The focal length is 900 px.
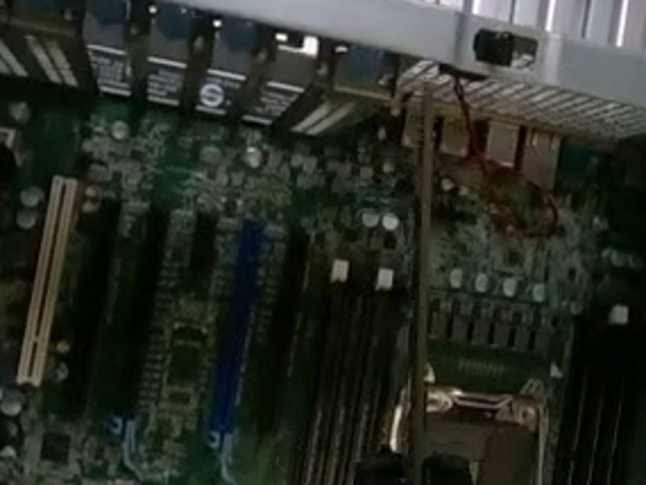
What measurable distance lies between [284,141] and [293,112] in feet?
0.18

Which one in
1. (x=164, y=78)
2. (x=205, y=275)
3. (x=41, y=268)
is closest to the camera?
(x=164, y=78)

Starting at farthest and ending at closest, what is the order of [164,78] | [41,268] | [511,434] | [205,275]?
[511,434] > [205,275] > [41,268] > [164,78]

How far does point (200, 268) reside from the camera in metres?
0.39

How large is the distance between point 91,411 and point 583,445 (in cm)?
22.8

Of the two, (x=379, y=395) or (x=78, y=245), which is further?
(x=379, y=395)

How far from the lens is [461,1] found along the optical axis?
0.43 metres

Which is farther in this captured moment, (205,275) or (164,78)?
(205,275)

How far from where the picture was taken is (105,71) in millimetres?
330

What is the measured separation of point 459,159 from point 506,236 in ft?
0.15

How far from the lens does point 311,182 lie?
40.3cm

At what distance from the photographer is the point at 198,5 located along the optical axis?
24.2cm

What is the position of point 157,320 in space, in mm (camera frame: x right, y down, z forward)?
(-71, 34, 388)

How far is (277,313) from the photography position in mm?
396

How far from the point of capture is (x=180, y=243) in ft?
1.28

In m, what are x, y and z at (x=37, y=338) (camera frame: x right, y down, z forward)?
(-0.116, 0.039, 0.365)

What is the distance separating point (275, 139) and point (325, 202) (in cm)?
3.6

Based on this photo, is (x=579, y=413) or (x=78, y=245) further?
(x=579, y=413)

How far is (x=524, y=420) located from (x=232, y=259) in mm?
156

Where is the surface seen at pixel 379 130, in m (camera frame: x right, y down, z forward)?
(0.026, -0.050, 0.400)

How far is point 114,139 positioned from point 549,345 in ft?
0.73

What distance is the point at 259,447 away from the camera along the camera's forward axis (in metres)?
0.40

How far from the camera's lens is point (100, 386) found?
0.38 metres
